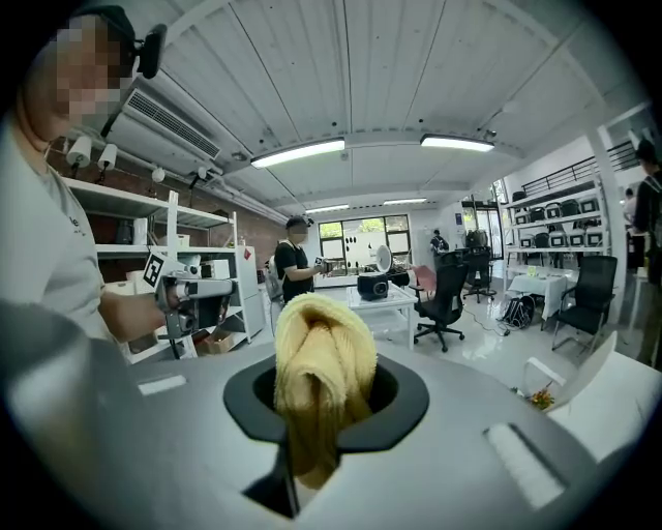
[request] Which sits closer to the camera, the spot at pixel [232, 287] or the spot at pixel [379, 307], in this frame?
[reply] the spot at pixel [232, 287]
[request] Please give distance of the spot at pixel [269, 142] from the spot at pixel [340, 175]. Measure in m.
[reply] 1.62 m
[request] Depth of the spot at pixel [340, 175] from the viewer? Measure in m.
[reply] 3.03 m
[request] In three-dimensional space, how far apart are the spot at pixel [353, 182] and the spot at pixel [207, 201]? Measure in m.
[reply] 3.02 m
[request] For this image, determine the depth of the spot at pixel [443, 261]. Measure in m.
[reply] 1.44 m
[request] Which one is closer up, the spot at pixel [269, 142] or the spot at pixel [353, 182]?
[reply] the spot at pixel [269, 142]
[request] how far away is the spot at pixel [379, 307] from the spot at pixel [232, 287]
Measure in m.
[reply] 1.20 m
